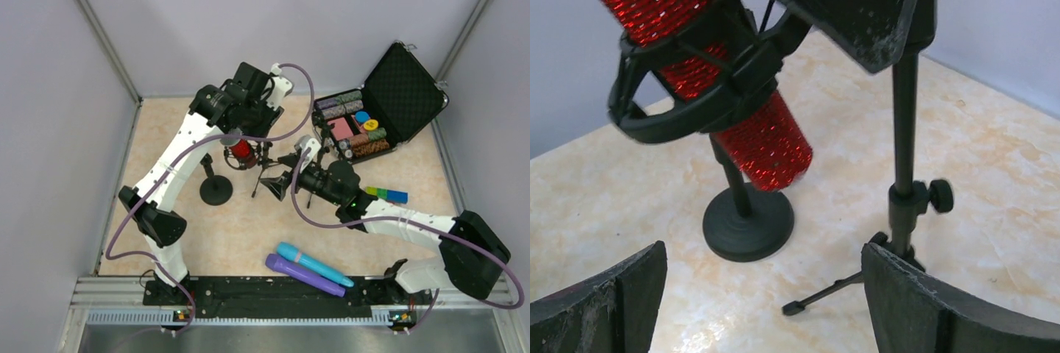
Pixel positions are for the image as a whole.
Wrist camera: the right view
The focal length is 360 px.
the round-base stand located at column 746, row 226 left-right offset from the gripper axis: left: 2.7 centimeters
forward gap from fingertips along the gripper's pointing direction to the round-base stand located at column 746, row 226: 16.5 centimeters
